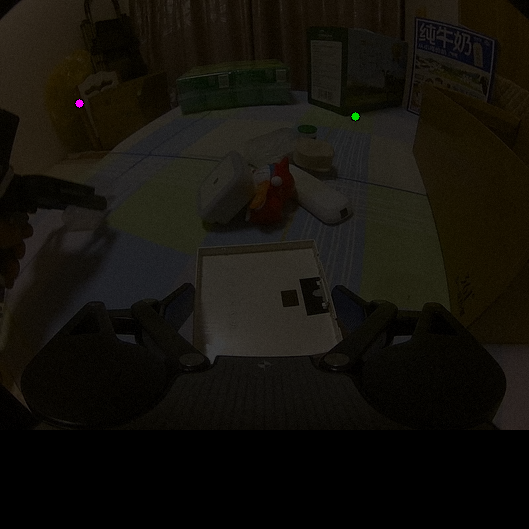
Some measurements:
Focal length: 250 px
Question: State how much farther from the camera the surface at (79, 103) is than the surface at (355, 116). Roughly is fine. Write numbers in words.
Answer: Fifty centimetres

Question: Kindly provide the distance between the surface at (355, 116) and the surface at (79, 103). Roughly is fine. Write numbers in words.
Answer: One hundred forty-two centimetres

